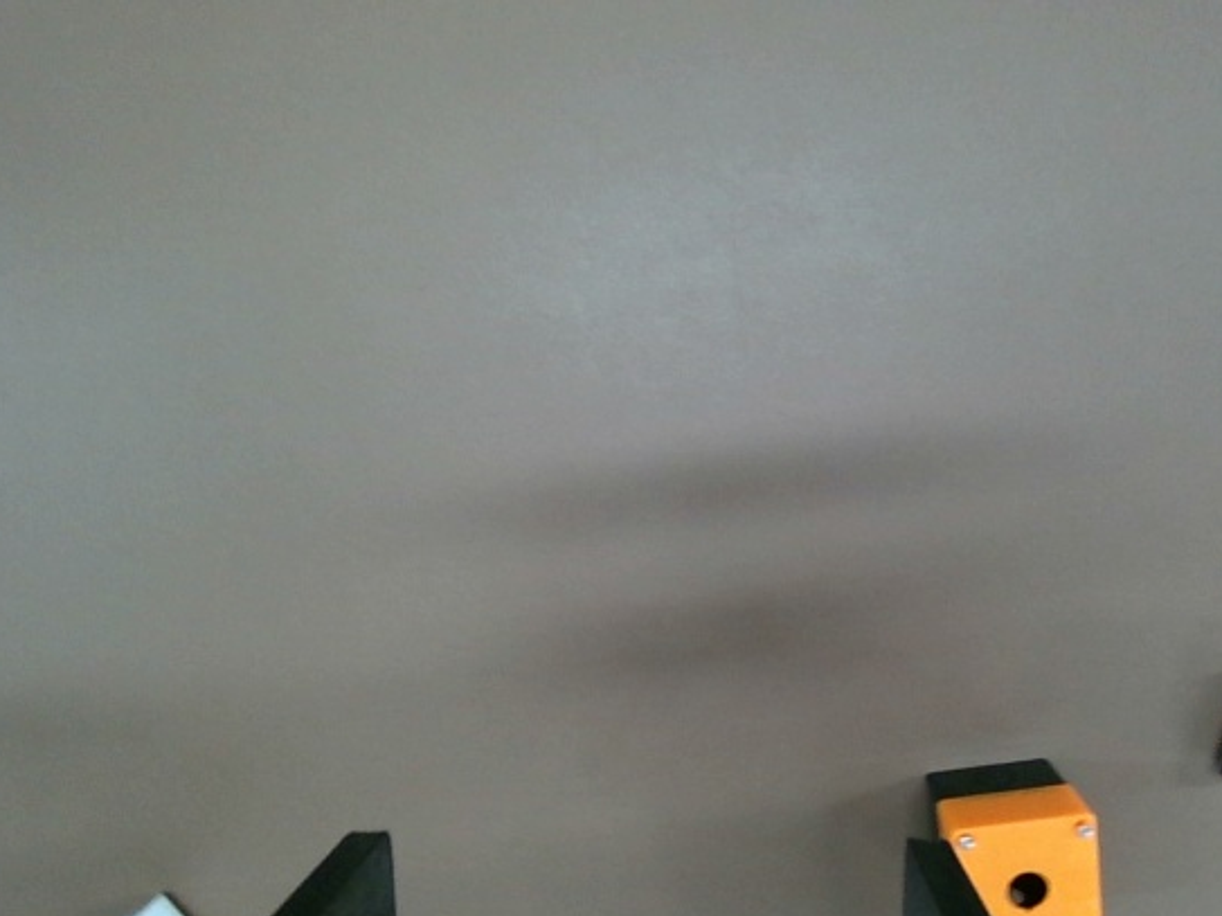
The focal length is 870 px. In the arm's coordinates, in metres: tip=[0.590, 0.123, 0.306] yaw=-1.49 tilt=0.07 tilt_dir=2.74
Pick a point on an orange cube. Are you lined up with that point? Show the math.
Orange cube: pixel (1020, 863)
Going straight down, the gripper lands at: (707, 551)
Error right in the picture ≈ 0.157 m
Error up in the picture ≈ -0.151 m
Picture right, in the arm's axes = (cos(yaw), sin(yaw)) = (cos(-1.49), sin(-1.49)) = (0.081, -0.997)
Picture up, in the arm's axes = (-sin(yaw), cos(yaw)) = (0.997, 0.081)
Move = error right × picture right + error up × picture up = 0.157 × (0.081, -0.997) + (-0.151) × (0.997, 0.081) = (-0.138, -0.169) m
New position = tip + move = (0.590, 0.123) + (-0.138, -0.169) = (0.452, -0.046) m
Distance to move = √((-0.138)² + (-0.169)²) = 0.218 m
Lined up (within 0.02 m)? 0.218 ≥ 0.02, so no
